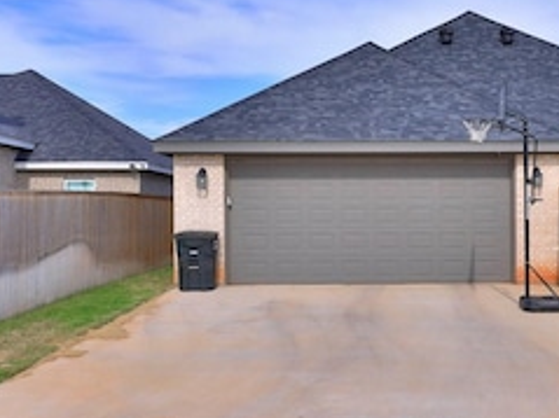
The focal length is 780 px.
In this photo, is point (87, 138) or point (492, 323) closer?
point (492, 323)

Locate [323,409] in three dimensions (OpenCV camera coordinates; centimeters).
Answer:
(40, 172, 676)

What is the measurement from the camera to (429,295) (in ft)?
45.3

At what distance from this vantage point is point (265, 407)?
6.93 metres

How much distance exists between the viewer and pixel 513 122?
1611 centimetres

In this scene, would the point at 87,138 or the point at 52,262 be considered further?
the point at 87,138

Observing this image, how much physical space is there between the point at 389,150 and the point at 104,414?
31.7 ft

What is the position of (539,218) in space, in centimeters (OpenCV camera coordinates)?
(525, 19, 1524)

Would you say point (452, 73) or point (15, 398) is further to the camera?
point (452, 73)

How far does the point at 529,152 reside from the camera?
1522 cm

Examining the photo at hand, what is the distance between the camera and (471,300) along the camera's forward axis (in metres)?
13.1

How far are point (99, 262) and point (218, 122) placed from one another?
3.99 metres

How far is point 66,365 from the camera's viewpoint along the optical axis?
29.4ft

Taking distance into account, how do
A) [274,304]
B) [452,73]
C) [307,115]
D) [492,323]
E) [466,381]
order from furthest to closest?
[452,73] > [307,115] > [274,304] > [492,323] > [466,381]

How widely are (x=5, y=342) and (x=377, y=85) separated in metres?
9.65

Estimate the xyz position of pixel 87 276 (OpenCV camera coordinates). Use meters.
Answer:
(-3.75, 1.36, 16.66)

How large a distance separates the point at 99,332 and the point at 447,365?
4987 millimetres

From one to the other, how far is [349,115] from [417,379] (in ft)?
30.1

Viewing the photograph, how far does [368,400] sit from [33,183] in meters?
17.6

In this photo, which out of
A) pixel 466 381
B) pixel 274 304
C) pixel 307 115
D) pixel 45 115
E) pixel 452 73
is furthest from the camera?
pixel 45 115

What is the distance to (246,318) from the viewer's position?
11931 mm

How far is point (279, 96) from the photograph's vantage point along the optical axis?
1681cm

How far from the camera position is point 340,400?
7.06 metres
